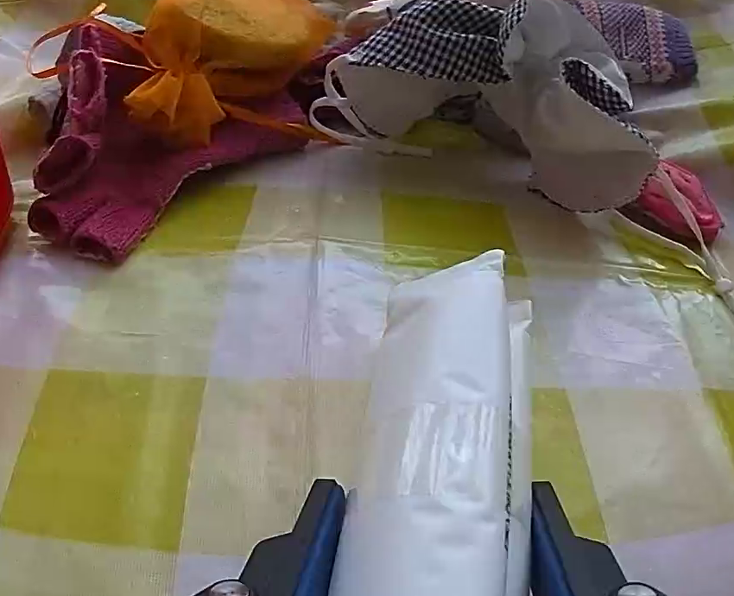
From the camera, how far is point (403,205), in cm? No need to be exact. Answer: Maybe 23 cm.
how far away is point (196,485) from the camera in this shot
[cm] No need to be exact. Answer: That's 13 cm.
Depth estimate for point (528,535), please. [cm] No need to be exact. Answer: Point (528,535) sits about 9 cm away.
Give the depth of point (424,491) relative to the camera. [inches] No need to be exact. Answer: The camera is 4 in from point (424,491).
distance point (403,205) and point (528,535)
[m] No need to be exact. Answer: I get 0.16 m.
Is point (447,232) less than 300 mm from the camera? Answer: yes
